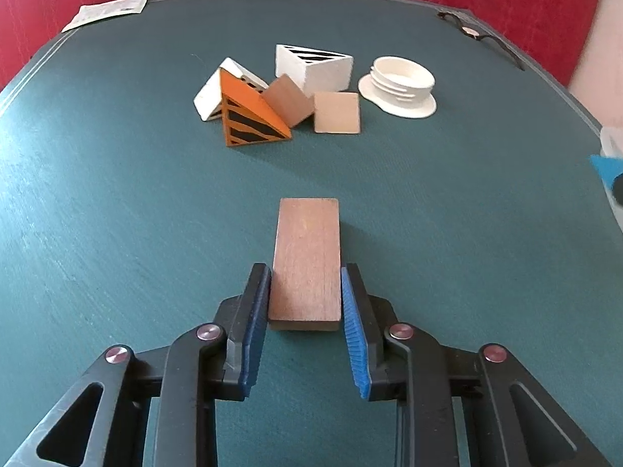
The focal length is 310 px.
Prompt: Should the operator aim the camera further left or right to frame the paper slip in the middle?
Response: left

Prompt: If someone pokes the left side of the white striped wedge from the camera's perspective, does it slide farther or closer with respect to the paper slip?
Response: farther

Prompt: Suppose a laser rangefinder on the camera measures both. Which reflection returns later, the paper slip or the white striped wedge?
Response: the paper slip

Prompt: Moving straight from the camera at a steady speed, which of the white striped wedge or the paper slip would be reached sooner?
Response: the white striped wedge

